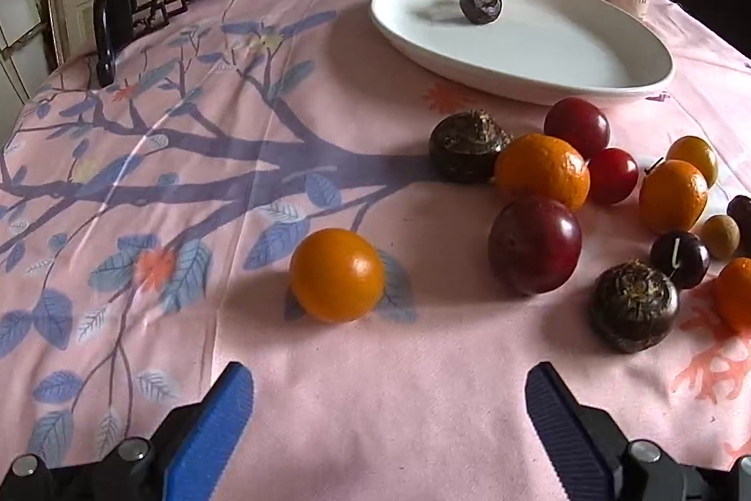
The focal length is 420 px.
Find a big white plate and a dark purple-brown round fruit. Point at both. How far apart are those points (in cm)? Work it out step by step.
Big white plate: pixel (554, 43), depth ≈ 31.1 cm
Dark purple-brown round fruit: pixel (535, 238), depth ≈ 15.1 cm
Difference in the image plane ≈ 20.1 cm
Depth difference = 31.1 - 15.1 = 16.0 cm
Total distance = sqrt(difference in the image plane^2 + depth difference^2) = sqrt(20.1^2 + 16.0^2) = 25.7 cm
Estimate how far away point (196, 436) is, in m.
0.08
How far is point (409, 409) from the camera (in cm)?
14.5
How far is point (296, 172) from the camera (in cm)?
21.9
